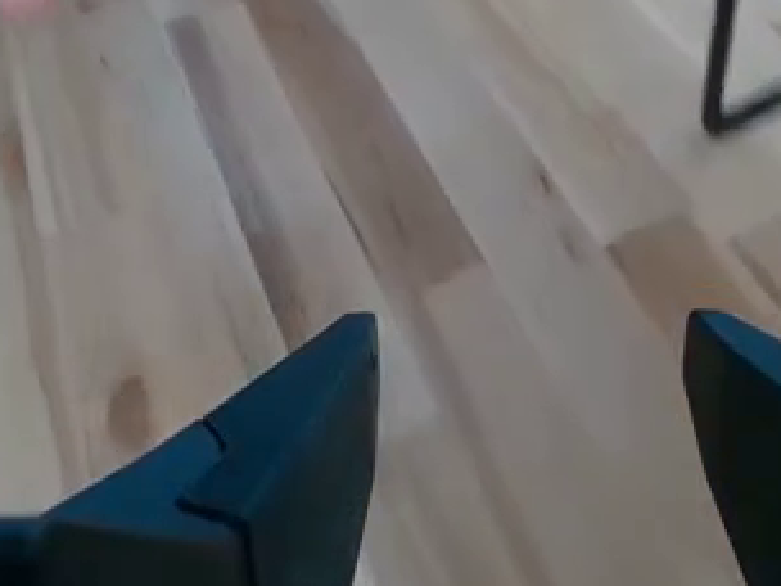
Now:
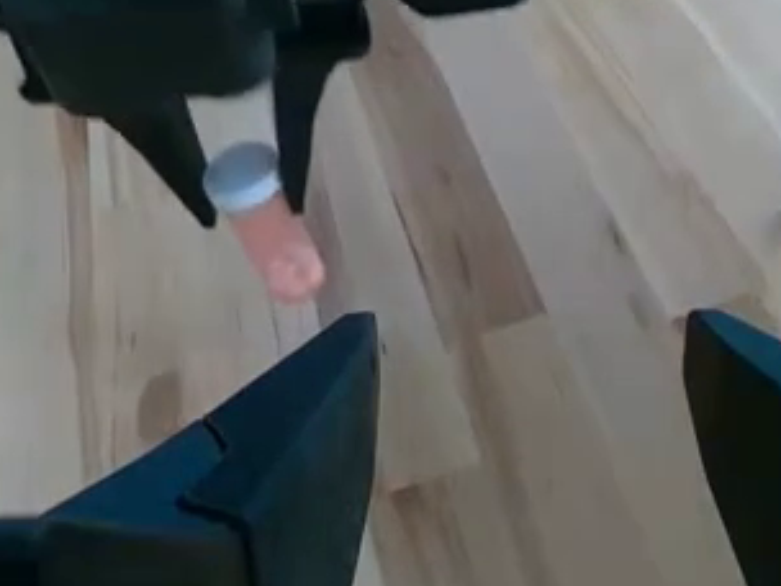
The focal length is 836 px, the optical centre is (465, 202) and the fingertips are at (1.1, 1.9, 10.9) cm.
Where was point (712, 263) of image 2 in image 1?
[641, 191]
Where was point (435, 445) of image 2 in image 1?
[394, 404]
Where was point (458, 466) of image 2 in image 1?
[418, 419]
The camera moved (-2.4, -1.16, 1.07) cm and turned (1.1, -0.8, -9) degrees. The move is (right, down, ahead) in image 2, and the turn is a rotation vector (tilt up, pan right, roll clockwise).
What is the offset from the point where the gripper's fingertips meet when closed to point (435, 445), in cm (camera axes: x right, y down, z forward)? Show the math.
Match in image 1: (394, 404)
Lens distortion: small
Without the rotation = (394, 404) rotated by (-1.1, 0.8, 9) degrees = (373, 408)
Shift in x = 373 - 435 = -62 px
Pixels from centre = 373 - 465 = -92 px
Depth = (focal length · move right - pixels from centre · move ahead) / shift = (836 · (-2.4) - (-92) · 1.07) / (-62) = (-2006.4 - (-98.44)) / (-62) = -1907.96 / (-62) = 30.8 cm
Right of the camera = (x - centre x) · depth / focal length = (435 - 465) · 30.8 / 836 = -1.1 cm
Down from the camera = (y - centre y) · depth / focal length = (445 - 202) · 30.8 / 836 = 9.0 cm
Offset = (right, down, depth) - fingertips = (-1.1, 9.0, 30.8) - (1.1, 1.9, 10.9) = (-2.2, 7.1, 19.9) cm
Between the fingers? no
